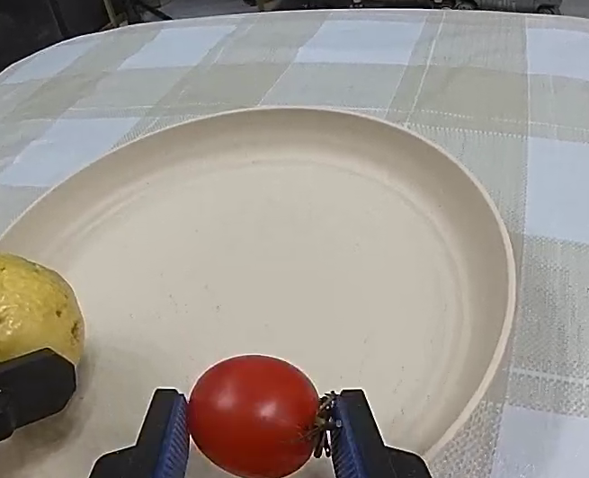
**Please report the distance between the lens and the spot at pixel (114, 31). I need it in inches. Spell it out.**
nineteen inches

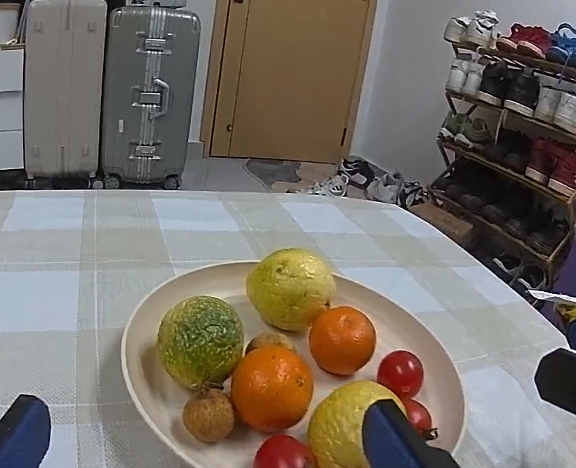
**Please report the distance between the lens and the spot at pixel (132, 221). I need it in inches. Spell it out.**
fifteen inches

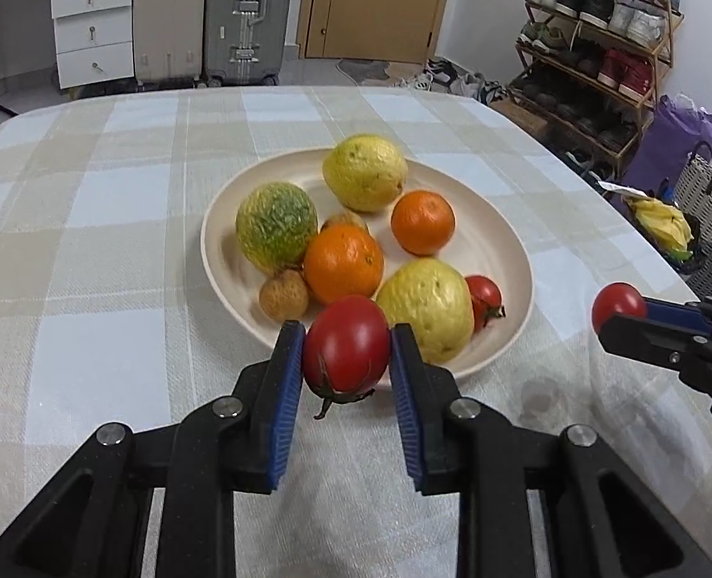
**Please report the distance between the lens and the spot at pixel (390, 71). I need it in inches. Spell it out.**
seventy-seven inches

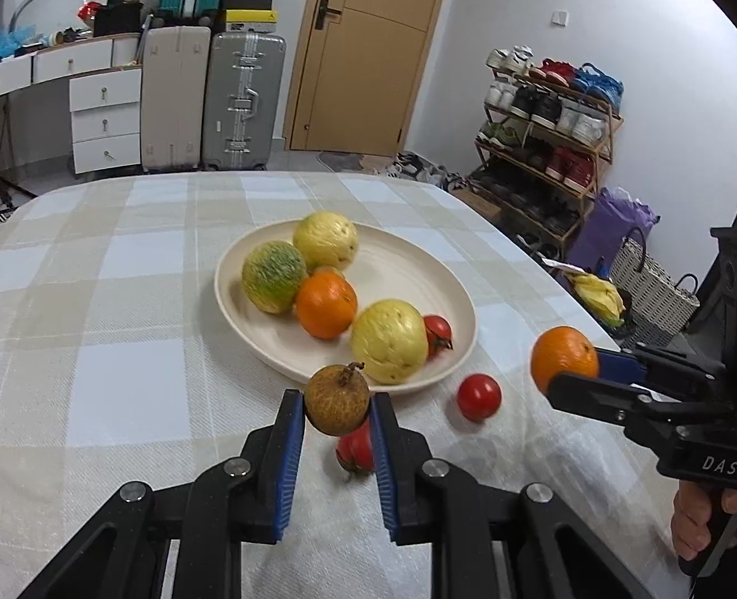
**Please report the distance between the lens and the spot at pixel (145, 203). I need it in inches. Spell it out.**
thirteen inches

